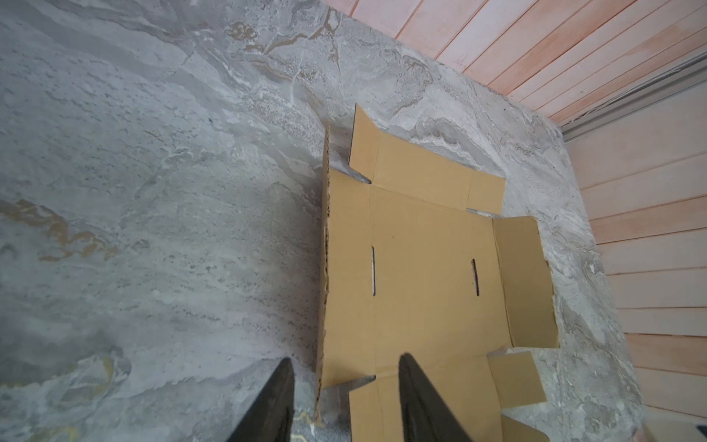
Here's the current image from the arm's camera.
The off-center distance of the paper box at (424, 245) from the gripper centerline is 0.078 metres right.
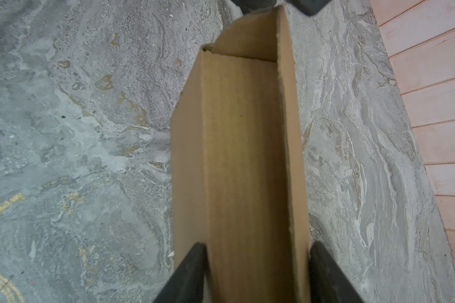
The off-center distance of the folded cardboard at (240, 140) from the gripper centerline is 0.010 metres left.
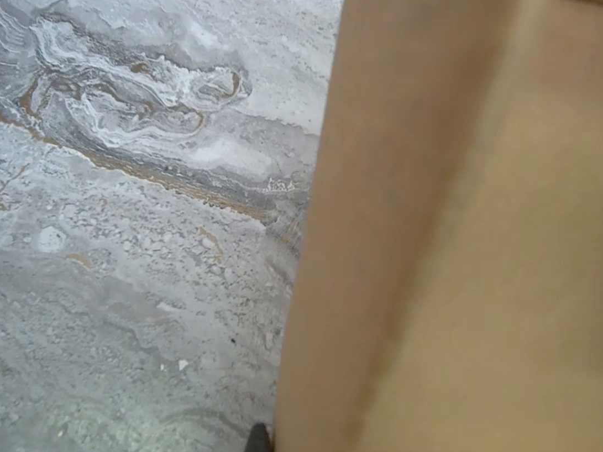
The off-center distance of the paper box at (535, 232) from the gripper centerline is 0.090 metres right.
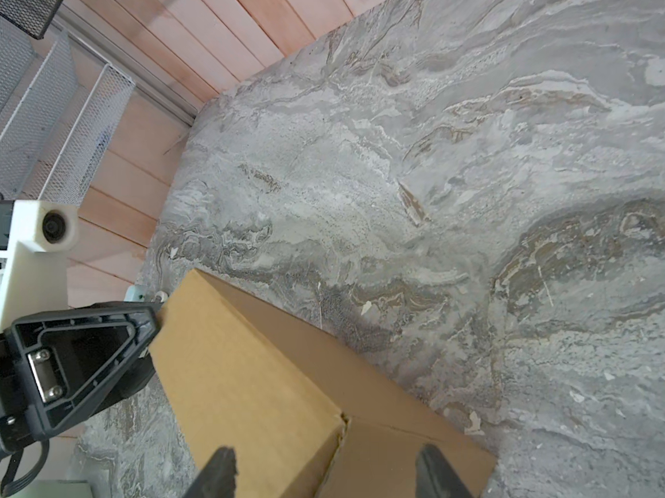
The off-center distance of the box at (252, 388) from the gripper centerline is 0.033 metres left.
